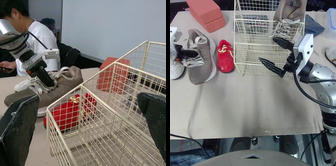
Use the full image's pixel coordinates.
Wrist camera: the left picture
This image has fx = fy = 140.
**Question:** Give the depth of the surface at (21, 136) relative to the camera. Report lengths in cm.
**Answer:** 6.8 centimeters

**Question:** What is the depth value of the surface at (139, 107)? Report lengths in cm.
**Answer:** 9.8 centimeters

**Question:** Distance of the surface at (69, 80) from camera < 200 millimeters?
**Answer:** no

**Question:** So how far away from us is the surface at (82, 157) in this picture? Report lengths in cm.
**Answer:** 24.9 centimeters

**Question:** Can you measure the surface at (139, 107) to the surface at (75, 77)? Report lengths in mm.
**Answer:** 319 millimeters

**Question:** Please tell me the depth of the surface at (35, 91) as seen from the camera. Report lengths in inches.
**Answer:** 14.2 inches

